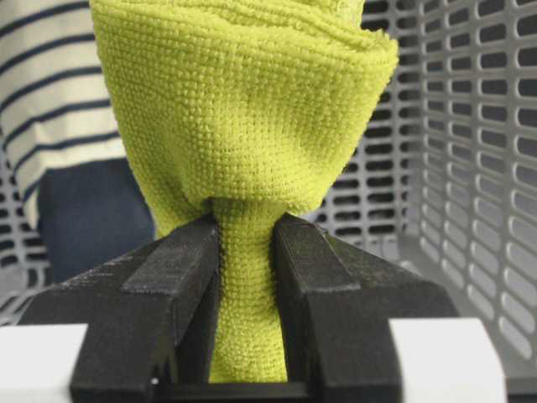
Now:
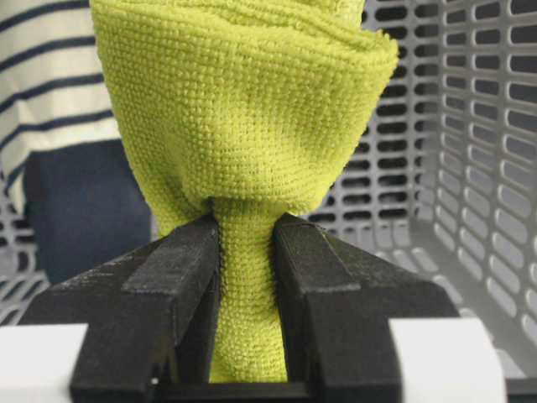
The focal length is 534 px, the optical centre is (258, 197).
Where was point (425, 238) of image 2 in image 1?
[412, 252]
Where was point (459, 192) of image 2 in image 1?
[441, 207]
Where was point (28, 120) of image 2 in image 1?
[44, 140]
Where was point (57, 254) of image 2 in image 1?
[67, 265]
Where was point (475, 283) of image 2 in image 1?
[458, 290]
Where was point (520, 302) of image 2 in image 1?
[497, 305]
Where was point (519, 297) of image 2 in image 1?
[496, 301]
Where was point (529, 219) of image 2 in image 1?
[502, 227]
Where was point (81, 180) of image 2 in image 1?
[91, 196]
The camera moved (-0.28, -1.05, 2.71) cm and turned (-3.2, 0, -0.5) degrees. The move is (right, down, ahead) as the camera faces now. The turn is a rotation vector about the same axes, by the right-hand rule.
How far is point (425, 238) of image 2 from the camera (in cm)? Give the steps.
Same point in image 1: (412, 252)
Lens distortion: small
With the camera's turn undone = (412, 252) rotated by (3.2, 0, 0.5) degrees = (411, 223)
Disparity in y = 223 - 238 = -15 px
Pixels from centre = 223 - 197 = 26 px
Depth = (focal length * move down - pixels from centre * move ahead) / disparity = (534 * (-1.05) - 26 * 2.71) / (-15) = (-560.7 - 70.46) / (-15) = -631.16 / (-15) = 42.1 cm
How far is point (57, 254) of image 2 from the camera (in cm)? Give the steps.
Same point in image 1: (67, 265)
Lens distortion: small
With the camera's turn undone = (67, 265) rotated by (3.2, 0, 0.5) degrees = (68, 233)
Disparity in y = 233 - 254 = -21 px
Pixels from centre = 233 - 197 = 36 px
Depth = (focal length * move down - pixels from centre * move ahead) / disparity = (534 * (-1.05) - 36 * 2.71) / (-21) = (-560.7 - 97.56) / (-21) = -658.26 / (-21) = 31.3 cm
